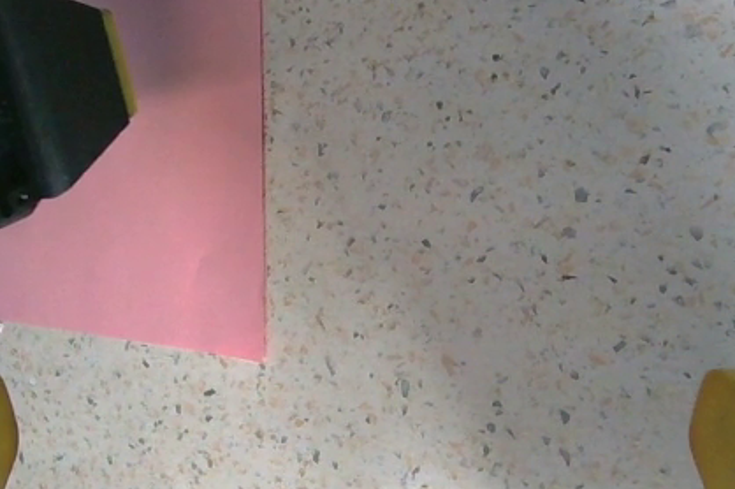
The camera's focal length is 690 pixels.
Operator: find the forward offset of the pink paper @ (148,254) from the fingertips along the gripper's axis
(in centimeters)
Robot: 15.2 centimeters more.
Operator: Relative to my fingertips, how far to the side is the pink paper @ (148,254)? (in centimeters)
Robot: 7.6 centimeters to the left, more or less.
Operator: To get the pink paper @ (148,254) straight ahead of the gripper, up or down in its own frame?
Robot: You'd move down.
